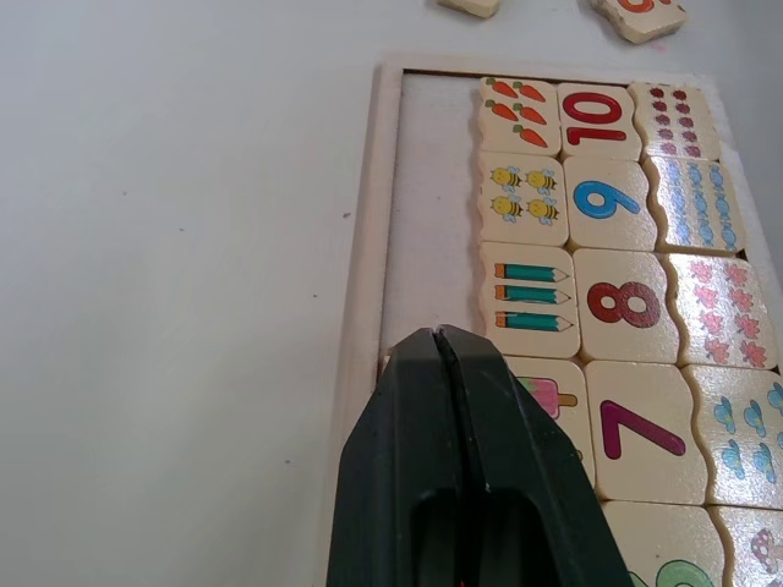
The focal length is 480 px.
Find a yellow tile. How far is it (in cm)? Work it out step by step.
Location: (609, 217)
Opposite edges: (568, 204), (646, 204)
Apparent span = 646 - 568 = 78 px
Physical span ≈ 2.6 cm
Depth = focal length * physical span / apparent span = 480 * 2.6 / 78 = 16.0 cm
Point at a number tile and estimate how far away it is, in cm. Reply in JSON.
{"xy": [669, 544], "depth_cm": 11.2}
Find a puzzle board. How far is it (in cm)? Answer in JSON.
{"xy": [422, 180], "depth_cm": 15.9}
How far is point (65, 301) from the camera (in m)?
0.137
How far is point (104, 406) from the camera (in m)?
0.124
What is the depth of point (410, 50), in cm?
18.9
